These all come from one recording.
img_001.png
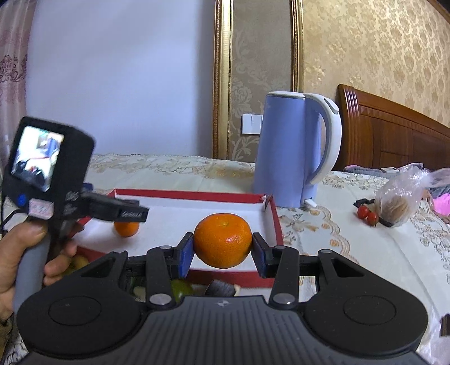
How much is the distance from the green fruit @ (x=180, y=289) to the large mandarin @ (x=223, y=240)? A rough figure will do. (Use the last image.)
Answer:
approx 4 in
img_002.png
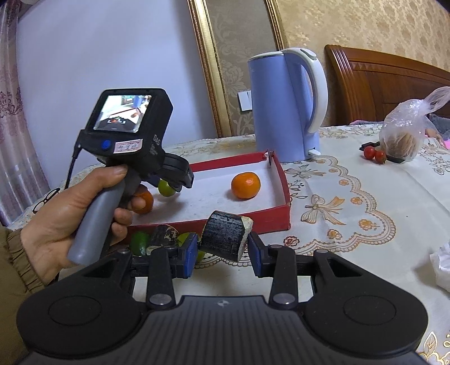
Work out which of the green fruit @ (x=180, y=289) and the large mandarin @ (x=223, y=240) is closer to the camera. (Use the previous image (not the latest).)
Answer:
The nearer one is the large mandarin.
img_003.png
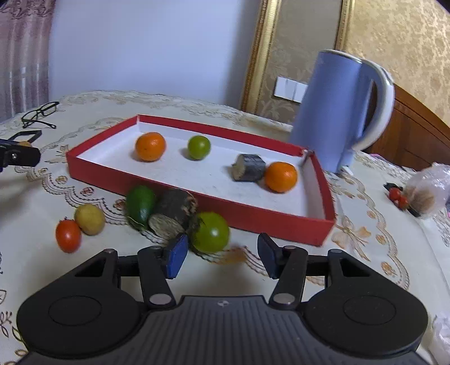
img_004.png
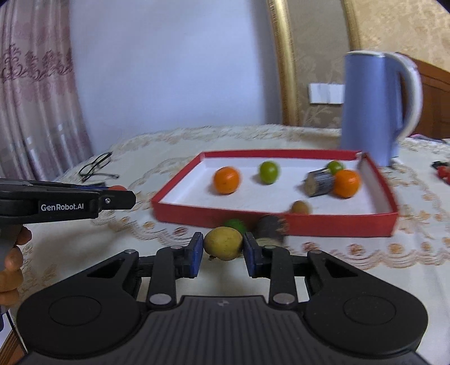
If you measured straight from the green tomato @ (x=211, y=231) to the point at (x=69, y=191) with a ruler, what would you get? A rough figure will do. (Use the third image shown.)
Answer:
roughly 7 in
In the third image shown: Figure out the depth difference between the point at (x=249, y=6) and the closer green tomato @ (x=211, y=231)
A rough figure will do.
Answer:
21 in behind.
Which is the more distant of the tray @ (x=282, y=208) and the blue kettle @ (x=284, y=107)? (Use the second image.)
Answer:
The blue kettle, by depth.
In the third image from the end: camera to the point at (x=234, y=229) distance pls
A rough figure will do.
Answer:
It's about 5 in away.
